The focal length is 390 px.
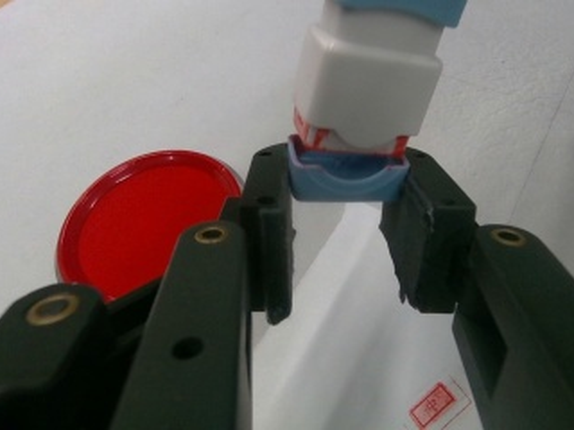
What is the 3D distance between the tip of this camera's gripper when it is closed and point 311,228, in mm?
58

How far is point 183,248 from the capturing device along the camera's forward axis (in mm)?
74

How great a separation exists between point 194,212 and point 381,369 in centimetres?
9.4

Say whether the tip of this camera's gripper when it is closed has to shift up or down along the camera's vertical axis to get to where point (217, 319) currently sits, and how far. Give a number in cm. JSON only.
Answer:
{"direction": "down", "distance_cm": 2.0}

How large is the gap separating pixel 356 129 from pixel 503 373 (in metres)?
0.06

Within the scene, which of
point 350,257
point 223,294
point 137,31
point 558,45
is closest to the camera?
point 223,294

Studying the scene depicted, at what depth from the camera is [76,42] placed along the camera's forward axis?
275mm

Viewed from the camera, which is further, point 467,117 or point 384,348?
point 467,117

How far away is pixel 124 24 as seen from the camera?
11.05 inches

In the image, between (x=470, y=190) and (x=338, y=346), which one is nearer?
(x=338, y=346)

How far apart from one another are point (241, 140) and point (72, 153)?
90 mm

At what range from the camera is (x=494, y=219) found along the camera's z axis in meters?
0.15

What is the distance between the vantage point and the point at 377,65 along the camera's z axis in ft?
0.28

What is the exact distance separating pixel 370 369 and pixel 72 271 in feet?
0.38

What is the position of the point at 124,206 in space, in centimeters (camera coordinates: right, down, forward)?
(-6.8, -0.3, 16.9)

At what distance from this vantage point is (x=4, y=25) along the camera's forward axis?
0.30m

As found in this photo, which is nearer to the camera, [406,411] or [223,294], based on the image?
[223,294]

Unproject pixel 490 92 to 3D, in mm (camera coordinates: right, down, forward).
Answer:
(106, -64, 195)

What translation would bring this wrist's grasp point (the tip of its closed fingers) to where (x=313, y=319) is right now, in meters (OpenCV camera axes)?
(-0.002, 0.043, 0.036)

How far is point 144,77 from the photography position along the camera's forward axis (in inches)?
9.49

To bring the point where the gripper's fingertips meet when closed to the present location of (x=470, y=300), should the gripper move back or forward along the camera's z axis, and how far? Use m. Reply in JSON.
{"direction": "back", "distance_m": 0.031}

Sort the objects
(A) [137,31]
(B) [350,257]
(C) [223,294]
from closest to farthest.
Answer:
(C) [223,294] < (B) [350,257] < (A) [137,31]

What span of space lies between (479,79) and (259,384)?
18.5 cm

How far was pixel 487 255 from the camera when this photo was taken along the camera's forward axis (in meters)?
0.07

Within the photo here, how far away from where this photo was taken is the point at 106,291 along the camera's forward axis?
146mm

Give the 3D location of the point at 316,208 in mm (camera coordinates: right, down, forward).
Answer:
(13, -3, 170)
